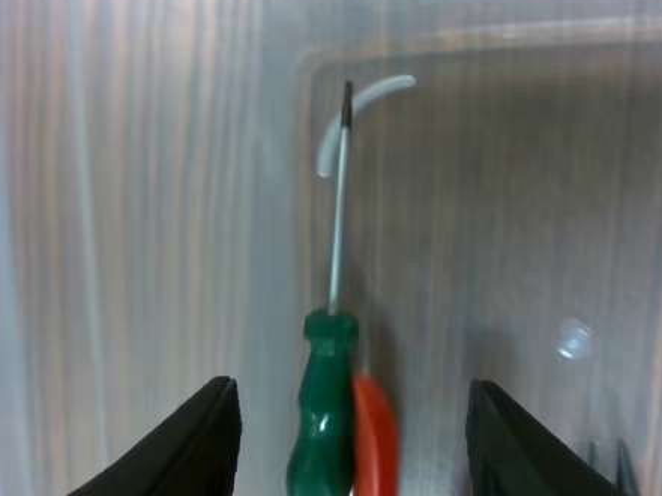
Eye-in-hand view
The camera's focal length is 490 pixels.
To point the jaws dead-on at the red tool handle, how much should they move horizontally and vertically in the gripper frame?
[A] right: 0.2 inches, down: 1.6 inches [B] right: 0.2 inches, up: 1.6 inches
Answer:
[A] right: 0.2 inches, down: 1.6 inches
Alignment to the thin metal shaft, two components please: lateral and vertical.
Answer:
Left: 0.2 inches, up: 0.4 inches.
